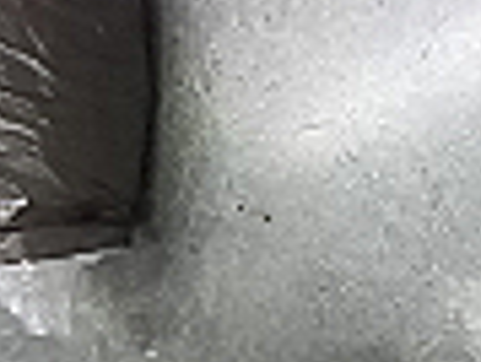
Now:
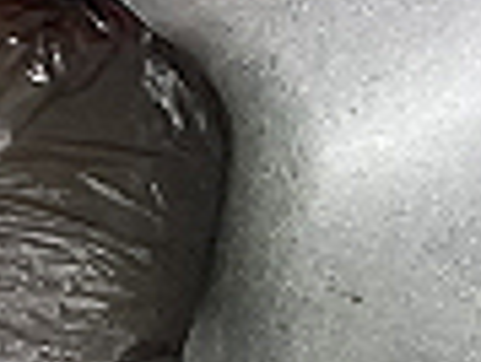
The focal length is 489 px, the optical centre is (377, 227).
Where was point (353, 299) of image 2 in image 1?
[264, 218]
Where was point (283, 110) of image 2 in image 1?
[197, 19]
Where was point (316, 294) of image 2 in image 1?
[229, 214]
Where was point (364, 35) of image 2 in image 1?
out of view
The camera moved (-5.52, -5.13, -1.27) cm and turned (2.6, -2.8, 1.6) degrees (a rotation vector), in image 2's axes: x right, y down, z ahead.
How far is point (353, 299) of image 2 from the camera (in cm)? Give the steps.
Same point in image 1: (264, 218)
Lens distortion: small
With the camera's turn undone = (264, 218) rotated by (-2.6, 2.8, -1.6) degrees = (289, 243)
Shift in x = 289 - 353 = -64 px
Pixels from centre = 289 - 377 = -88 px
Depth = (focal length × move right - pixels from centre × move ahead) / shift = (489 × (-5.52) - (-88) × (-1.27)) / (-64) = (-2699.28 - 111.76) / (-64) = -2811.04 / (-64) = 43.9 cm
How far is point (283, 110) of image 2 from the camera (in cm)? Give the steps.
Same point in image 1: (197, 19)
Lens distortion: small
With the camera's turn undone = (197, 19) rotated by (-2.6, 2.8, -1.6) degrees = (221, 52)
Shift in x = 221 - 283 = -62 px
Pixels from centre = 221 - 377 = -156 px
Depth = (focal length × move right - pixels from centre × move ahead) / shift = (489 × (-5.52) - (-156) × (-1.27)) / (-62) = (-2699.28 - 198.12) / (-62) = -2897.4 / (-62) = 46.7 cm
